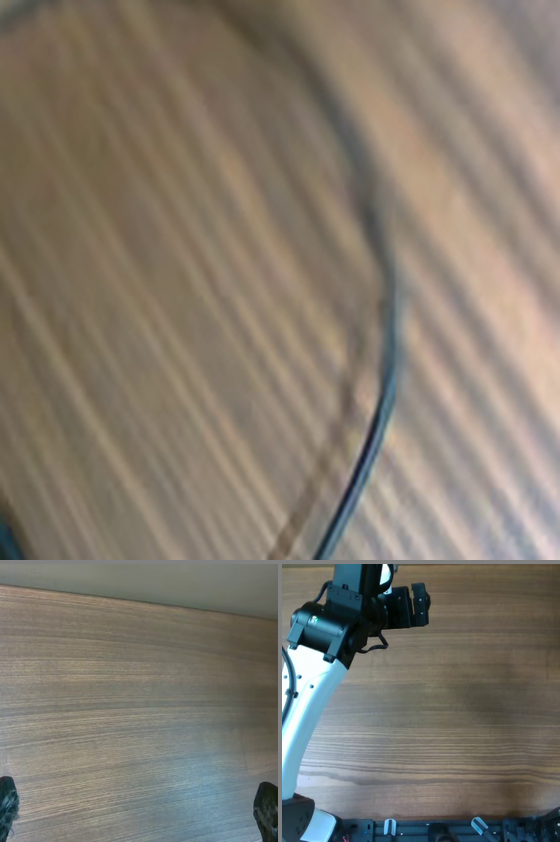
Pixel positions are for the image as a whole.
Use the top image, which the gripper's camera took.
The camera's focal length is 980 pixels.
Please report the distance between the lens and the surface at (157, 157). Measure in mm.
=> About 263 mm.
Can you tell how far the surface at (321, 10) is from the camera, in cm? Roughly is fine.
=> 25 cm.
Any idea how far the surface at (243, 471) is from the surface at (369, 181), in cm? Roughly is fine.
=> Estimated: 9 cm.
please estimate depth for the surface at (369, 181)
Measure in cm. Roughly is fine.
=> About 26 cm.
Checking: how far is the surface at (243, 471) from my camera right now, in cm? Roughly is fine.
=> About 28 cm.
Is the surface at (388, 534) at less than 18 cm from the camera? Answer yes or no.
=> No
